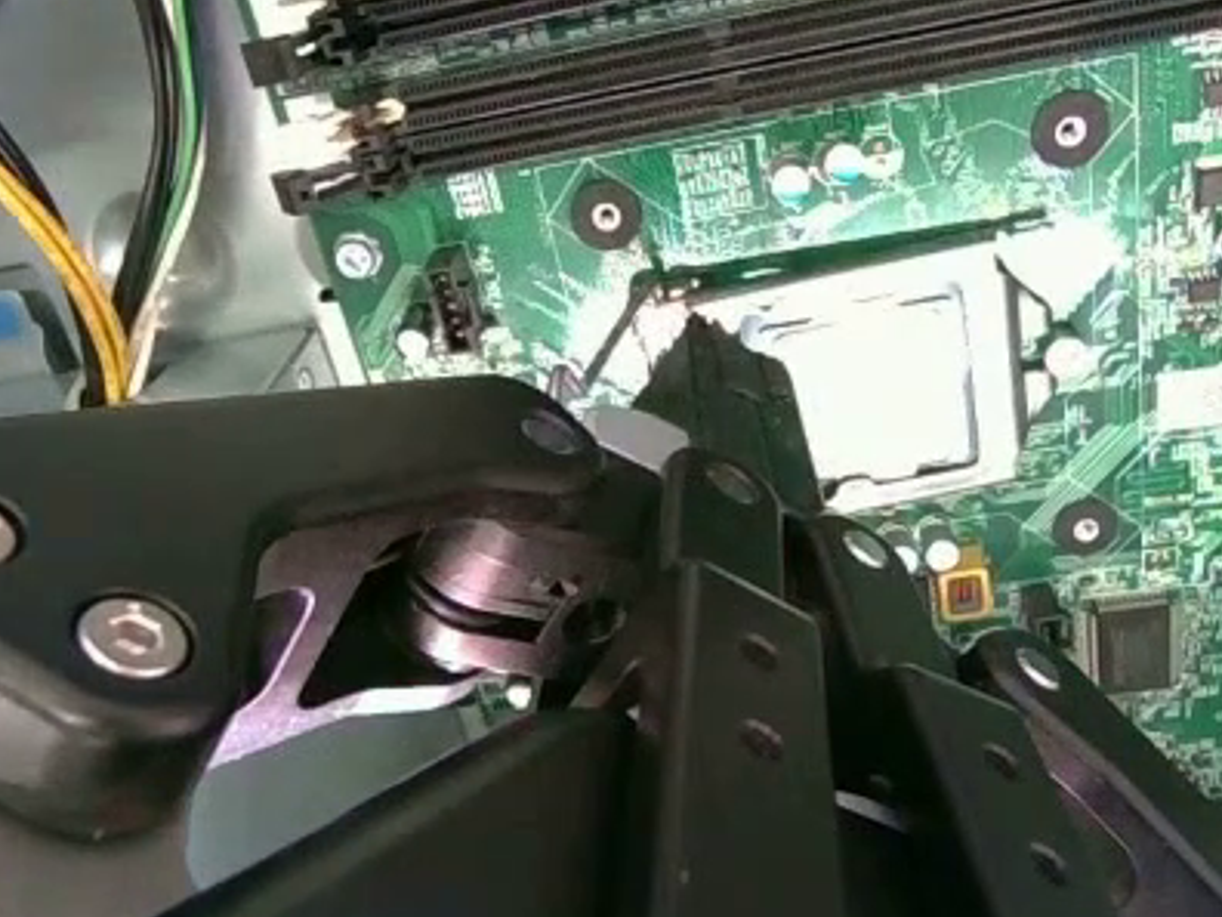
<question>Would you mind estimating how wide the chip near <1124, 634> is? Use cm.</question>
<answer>About 1.7 centimeters.</answer>
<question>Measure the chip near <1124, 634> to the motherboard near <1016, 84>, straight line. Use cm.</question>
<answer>11.0 centimeters</answer>
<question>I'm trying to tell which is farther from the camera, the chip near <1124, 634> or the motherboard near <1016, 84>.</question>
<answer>The chip, by depth.</answer>
